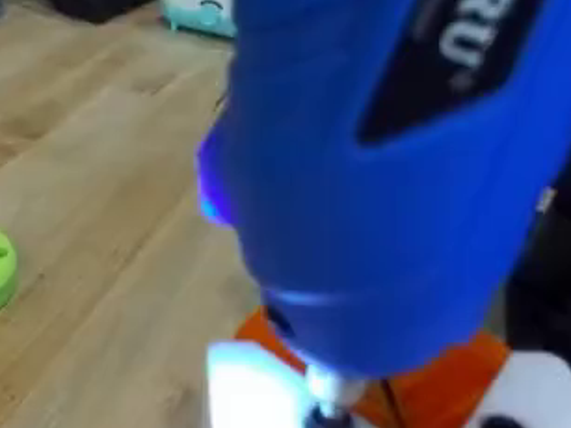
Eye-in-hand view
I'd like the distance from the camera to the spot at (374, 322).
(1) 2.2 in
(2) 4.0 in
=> (2)
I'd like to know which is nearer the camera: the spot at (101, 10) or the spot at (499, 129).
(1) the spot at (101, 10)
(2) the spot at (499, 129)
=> (2)
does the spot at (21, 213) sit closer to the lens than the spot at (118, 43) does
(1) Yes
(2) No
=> (1)
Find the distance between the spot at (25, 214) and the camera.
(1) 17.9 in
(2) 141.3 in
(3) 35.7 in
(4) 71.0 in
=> (1)
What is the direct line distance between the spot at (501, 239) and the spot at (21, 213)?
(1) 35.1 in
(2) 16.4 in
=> (2)
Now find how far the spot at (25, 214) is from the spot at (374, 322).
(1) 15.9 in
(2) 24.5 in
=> (1)
